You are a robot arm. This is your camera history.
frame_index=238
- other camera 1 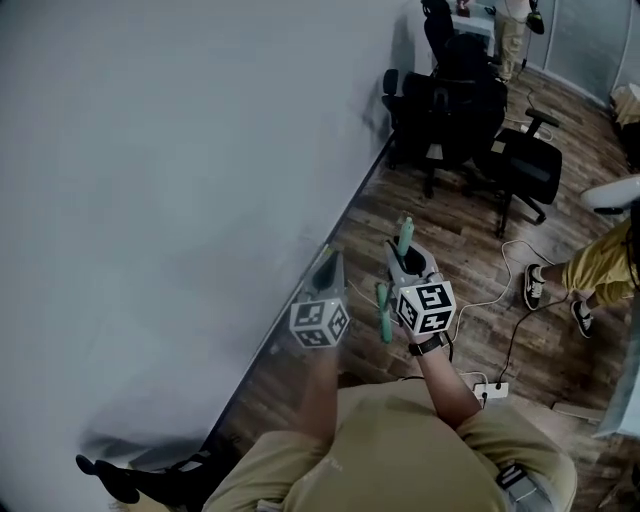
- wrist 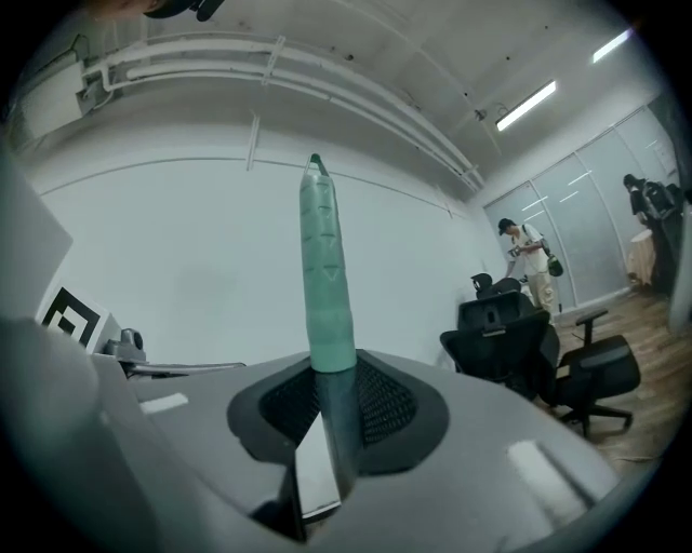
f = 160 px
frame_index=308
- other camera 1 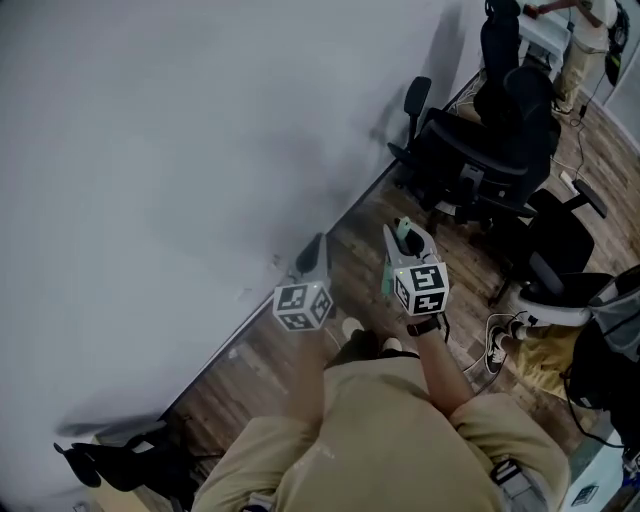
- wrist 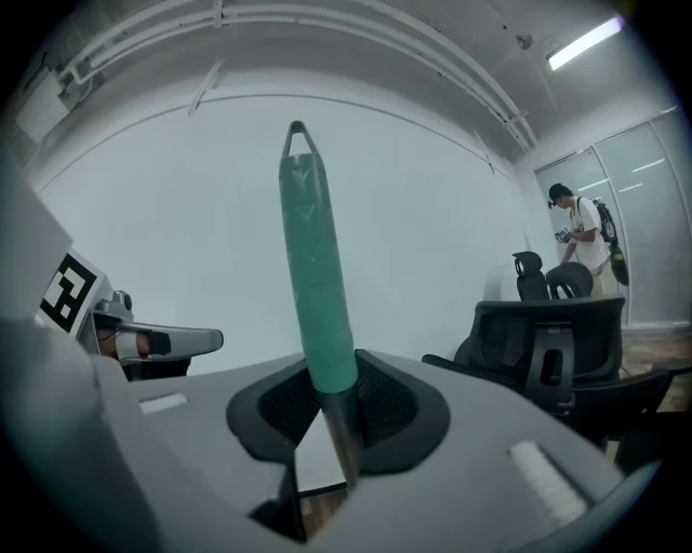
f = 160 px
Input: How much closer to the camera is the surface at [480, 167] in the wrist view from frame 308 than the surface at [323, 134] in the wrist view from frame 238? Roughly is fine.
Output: 25 cm
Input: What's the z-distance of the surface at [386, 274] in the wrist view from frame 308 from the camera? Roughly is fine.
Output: 67 cm
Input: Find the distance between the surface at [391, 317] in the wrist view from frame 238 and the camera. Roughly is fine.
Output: 99 cm
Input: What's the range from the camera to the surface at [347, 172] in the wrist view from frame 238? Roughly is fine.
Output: 123 cm
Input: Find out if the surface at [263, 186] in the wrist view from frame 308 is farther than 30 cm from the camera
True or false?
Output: True
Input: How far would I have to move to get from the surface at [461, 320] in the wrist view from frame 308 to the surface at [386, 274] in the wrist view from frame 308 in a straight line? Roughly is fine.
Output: 55 cm
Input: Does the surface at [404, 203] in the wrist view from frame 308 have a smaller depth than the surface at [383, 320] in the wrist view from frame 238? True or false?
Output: True
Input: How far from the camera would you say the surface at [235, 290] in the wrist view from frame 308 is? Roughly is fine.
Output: 48 cm
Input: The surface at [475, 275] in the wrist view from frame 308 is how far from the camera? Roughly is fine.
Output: 85 cm
